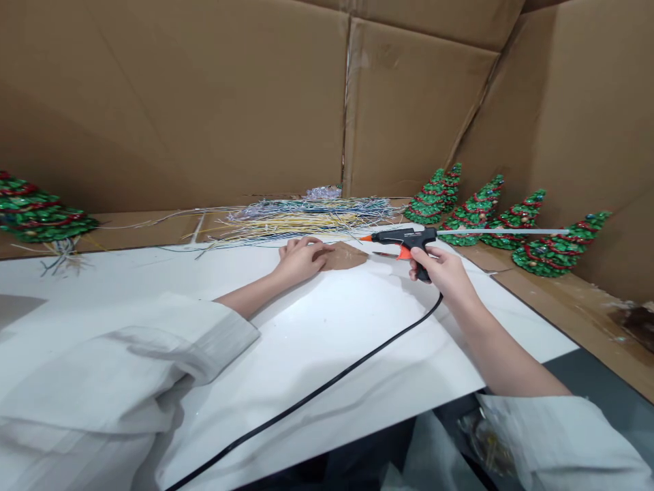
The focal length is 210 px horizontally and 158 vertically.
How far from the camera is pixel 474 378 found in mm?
224

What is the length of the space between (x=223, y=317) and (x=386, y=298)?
220 mm

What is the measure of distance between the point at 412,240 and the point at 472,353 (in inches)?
7.96

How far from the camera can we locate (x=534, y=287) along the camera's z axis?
32.7 cm

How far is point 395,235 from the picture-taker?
1.041 ft

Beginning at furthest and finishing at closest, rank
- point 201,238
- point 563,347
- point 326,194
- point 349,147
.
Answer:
point 326,194
point 349,147
point 201,238
point 563,347

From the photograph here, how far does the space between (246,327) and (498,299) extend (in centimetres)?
38.4

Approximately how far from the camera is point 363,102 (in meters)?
0.46

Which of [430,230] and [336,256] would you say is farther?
[336,256]

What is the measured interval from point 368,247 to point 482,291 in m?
0.24

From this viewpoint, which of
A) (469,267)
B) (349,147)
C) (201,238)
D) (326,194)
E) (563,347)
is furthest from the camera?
(326,194)

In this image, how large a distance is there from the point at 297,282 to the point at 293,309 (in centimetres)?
5.2

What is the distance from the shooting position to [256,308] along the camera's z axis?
1.009 feet

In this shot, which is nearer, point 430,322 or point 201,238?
point 430,322

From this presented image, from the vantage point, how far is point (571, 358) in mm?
251

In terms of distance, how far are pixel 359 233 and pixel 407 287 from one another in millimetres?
201

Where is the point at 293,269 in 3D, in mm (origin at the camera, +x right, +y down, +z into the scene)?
(-48, 50, 341)

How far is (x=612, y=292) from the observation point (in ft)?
1.00

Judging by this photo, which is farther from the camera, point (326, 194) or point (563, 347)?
point (326, 194)

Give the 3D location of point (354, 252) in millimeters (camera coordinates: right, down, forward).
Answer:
(56, 20, 425)

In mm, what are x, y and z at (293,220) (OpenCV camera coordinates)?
(-74, -78, 515)

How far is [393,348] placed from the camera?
0.26m

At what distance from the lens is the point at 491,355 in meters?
0.21
